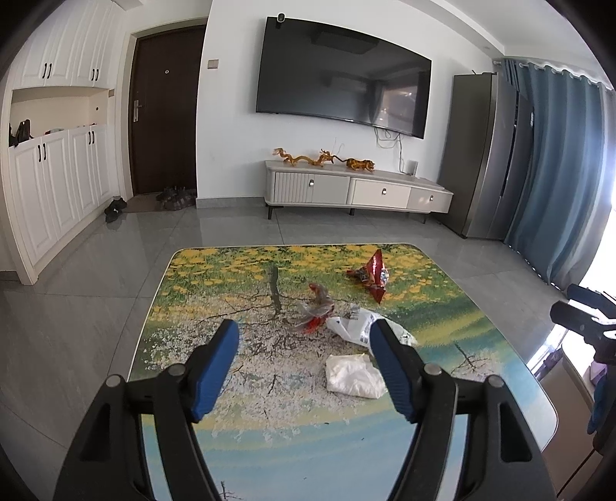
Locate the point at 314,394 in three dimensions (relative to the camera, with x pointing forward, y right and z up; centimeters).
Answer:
(23.4, 1.1, -15.0)

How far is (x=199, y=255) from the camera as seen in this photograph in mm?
450

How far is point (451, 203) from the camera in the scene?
205.2 centimetres

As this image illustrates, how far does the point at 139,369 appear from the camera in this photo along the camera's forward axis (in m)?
0.22

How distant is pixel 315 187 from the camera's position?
1.71 meters

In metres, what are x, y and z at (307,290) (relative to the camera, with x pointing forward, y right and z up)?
(0.393, 0.003, -0.051)

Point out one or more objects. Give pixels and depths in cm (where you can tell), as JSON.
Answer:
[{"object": "white printed plastic bag", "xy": [352, 327], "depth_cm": 28.6}, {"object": "fridge", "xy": [489, 154], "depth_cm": 147.8}, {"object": "landscape-print table", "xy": [231, 277], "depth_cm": 40.4}, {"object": "TV cabinet", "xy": [357, 188], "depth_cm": 178.3}, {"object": "red snack wrapper", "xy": [369, 276], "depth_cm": 38.6}, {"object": "crumpled clear-and-red wrapper", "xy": [318, 308]}]

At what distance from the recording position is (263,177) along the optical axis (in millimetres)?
1868

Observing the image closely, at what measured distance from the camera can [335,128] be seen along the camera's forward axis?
1.75 m

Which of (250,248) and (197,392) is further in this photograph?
(250,248)

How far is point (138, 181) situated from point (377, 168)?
257.8 centimetres

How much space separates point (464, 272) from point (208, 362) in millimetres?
1785

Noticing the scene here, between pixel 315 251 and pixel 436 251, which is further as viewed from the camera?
pixel 436 251

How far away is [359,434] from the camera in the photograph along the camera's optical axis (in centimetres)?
19.3

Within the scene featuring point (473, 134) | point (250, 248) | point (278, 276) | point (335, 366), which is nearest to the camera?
point (335, 366)

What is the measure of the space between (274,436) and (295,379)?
3.00 inches

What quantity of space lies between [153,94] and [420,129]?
2.75 m

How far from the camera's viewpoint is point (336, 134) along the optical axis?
1781 millimetres
